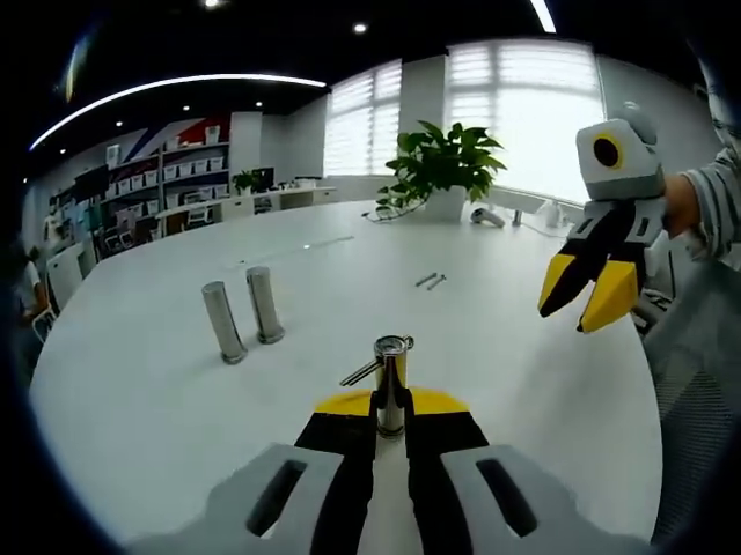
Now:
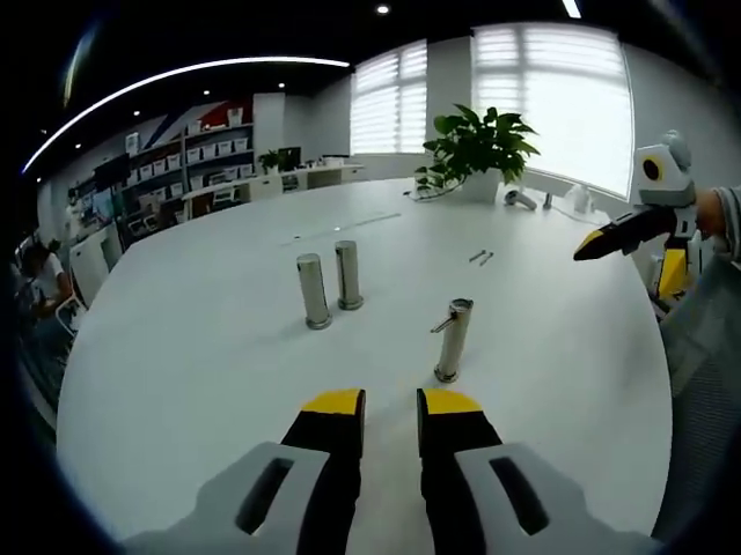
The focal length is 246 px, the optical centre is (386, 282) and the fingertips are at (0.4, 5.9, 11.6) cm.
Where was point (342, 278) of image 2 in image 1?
[256, 308]
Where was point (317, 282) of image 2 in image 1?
[225, 313]
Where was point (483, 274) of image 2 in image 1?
[432, 300]
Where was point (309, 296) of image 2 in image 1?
[219, 329]
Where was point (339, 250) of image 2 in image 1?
[249, 278]
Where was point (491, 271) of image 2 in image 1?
[443, 295]
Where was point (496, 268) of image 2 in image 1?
[447, 293]
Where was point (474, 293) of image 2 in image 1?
[414, 323]
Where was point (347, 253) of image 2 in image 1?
[261, 281]
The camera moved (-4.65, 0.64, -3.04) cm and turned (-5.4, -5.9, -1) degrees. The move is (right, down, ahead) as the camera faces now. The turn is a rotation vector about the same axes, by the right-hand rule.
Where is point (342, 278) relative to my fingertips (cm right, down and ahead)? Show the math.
Match in image 1: (256, 308)
Lens distortion: too large to triangulate
Depth ≈ 22.6 cm
Right of the camera = (x - centre x) · depth / focal length = (342 - 386) · 22.6 / 246 = -4.0 cm
Down from the camera = (y - centre y) · depth / focal length = (278 - 282) · 22.6 / 246 = -0.4 cm
From the fingertips = (right, down, depth) - fingertips = (-4.0, -0.4, 22.6) - (0.4, 5.9, 11.6) = (-4.4, -6.3, 11.0) cm
Is that point where the fingertips would close? no
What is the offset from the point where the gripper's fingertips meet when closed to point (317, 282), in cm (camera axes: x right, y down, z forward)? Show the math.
Match in image 1: (225, 313)
Lens distortion: too large to triangulate
Depth ≈ 19.7 cm
Right of the camera ≈ -5.7 cm
Down from the camera ≈ 0.0 cm
From the fingertips = (right, down, depth) - fingertips = (-5.7, 0.0, 19.7) - (0.4, 5.9, 11.6) = (-6.1, -5.9, 8.1) cm
Is that point where the fingertips would close? no
